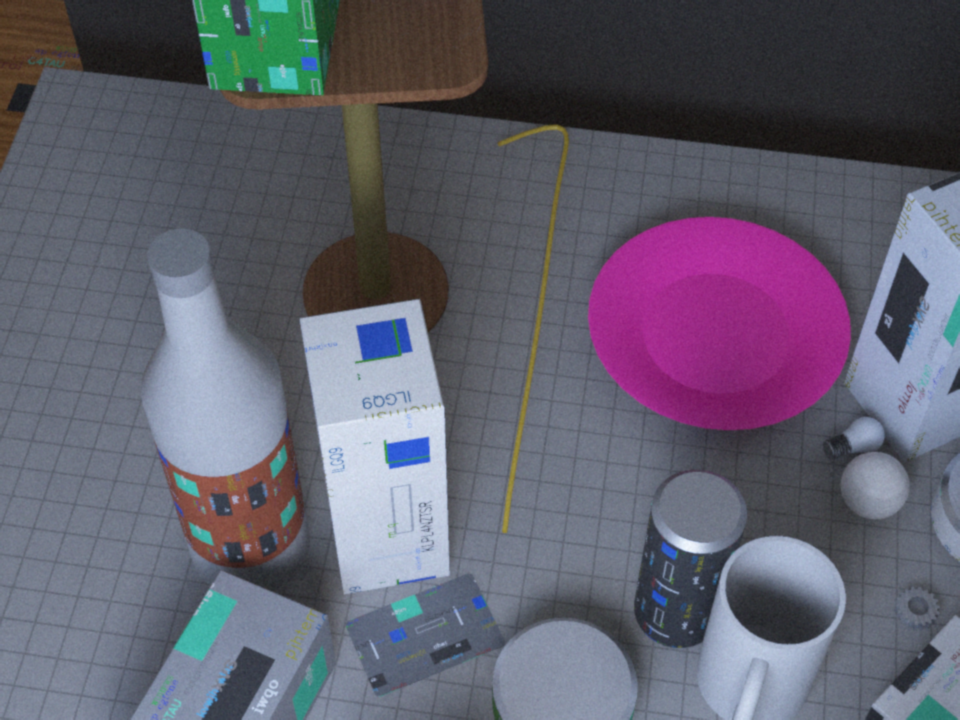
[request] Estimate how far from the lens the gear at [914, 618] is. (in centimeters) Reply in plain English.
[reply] The distance between the camera and the gear at [914, 618] comes out to 100.4 cm.
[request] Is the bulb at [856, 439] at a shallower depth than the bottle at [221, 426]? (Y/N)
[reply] N
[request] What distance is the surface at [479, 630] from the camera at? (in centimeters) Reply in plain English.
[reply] The distance between the camera and the surface at [479, 630] comes out to 100.7 cm.
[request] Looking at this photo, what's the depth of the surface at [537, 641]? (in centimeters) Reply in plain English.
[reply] From where the picture was taken, the surface at [537, 641] is about 96.5 cm away.
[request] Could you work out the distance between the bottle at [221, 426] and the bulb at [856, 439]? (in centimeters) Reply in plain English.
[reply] The straight-line distance between the bottle at [221, 426] and the bulb at [856, 439] is 43.2 cm.
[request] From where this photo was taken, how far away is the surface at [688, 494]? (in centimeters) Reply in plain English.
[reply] The surface at [688, 494] lies at roughly 90.8 cm from the camera.
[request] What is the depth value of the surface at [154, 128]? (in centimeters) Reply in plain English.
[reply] The camera is separated from the surface at [154, 128] by 124.1 cm.
